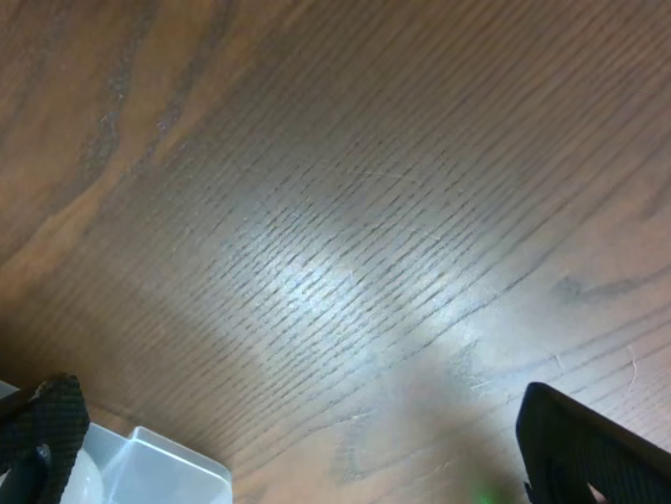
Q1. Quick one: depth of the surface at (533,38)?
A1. 182 millimeters

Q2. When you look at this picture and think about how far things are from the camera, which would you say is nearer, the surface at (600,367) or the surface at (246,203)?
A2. The surface at (246,203)

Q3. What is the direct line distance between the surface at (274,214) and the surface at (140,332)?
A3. 93 millimeters

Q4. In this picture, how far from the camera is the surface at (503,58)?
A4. 184 millimeters

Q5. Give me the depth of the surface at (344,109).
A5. 184 millimeters

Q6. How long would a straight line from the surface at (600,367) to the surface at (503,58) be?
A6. 188 millimeters

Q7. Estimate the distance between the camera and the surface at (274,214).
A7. 201 millimeters

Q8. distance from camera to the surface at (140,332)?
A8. 220 millimeters

